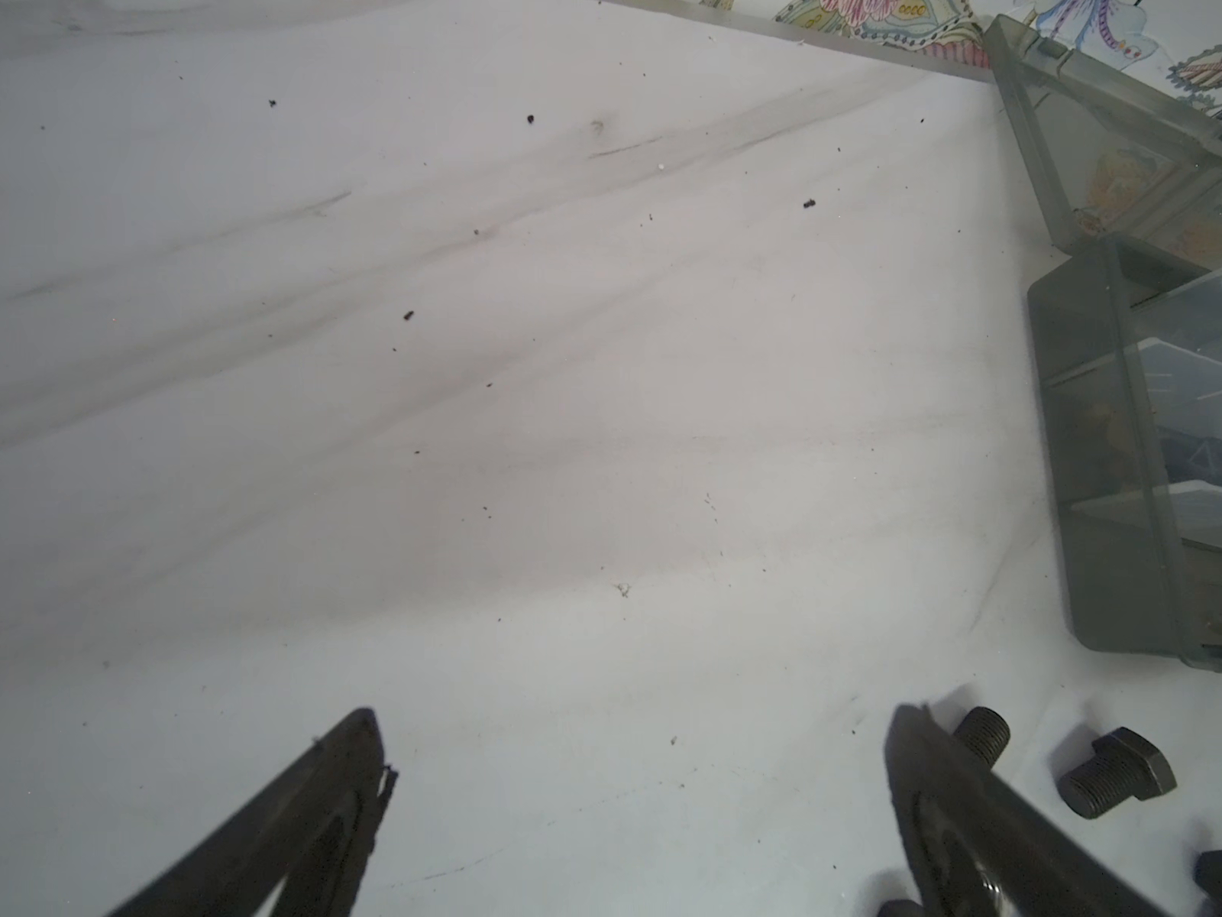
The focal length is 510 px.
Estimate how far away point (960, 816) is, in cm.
7.5
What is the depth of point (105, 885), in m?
0.133
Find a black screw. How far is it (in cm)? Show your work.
Position in the image: (1126, 769)
Endpoints: (1058, 789), (1162, 754)
Apparent size = sqrt((1162 - 1058)^2 + (789 - 754)^2) = 110 px
Real size: about 4.4 cm
Distance = focal length * real size / apparent size = 510 * 4.4 / 110 = 20.4 cm
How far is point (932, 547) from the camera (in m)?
0.237
